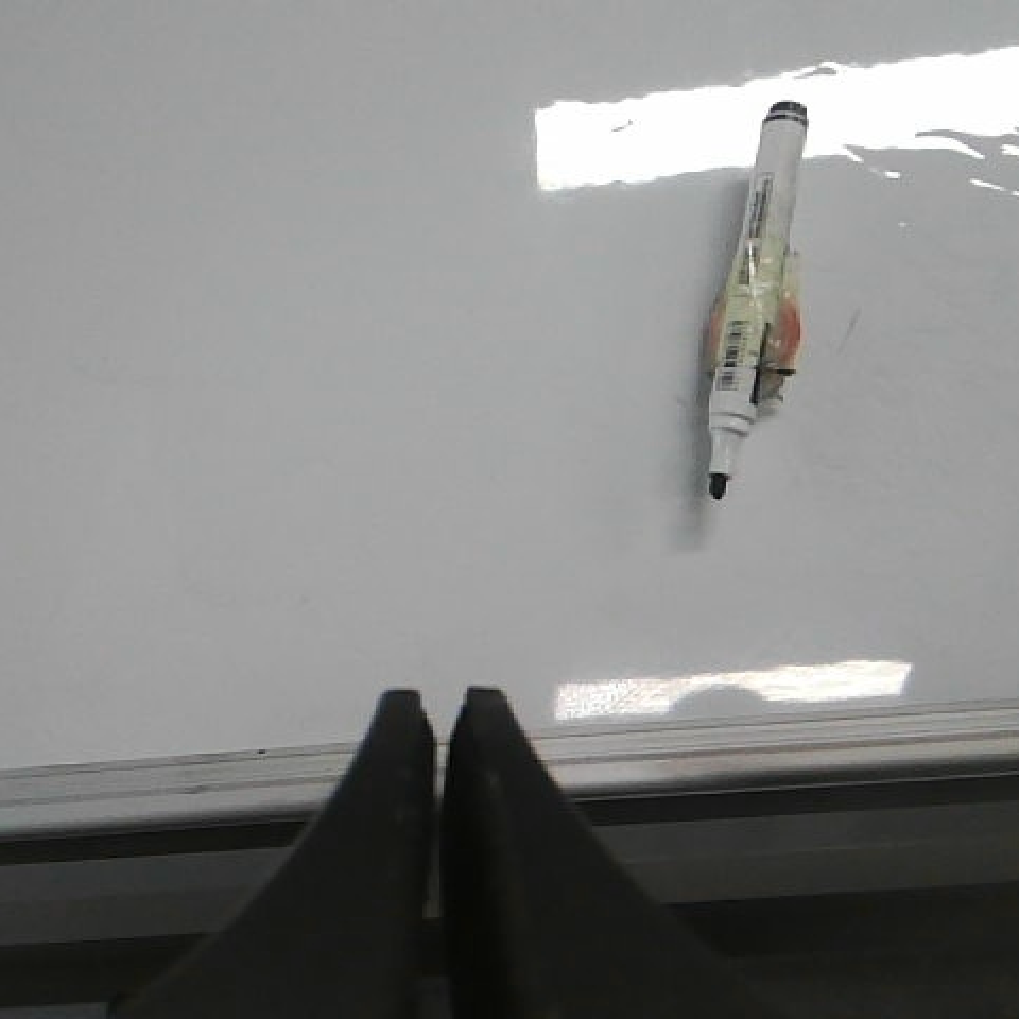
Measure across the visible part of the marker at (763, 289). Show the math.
Real size ≈ 13.5 cm
Opposite edges: (720, 497), (803, 104)
Size in the image = √((803 − 720)² + (497 − 104)²) = 402 px
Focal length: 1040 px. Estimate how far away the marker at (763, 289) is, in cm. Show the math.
Depth = focal length × real size / size in the image = 1040 × 13.5 / 402 = 34.9 cm
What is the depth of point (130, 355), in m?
0.359
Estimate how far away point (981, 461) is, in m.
0.339
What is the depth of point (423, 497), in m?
0.341
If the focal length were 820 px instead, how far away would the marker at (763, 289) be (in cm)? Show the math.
Depth = focal length × real size / size in the image = 820 × 13.5 / 402 = 27.5 cm
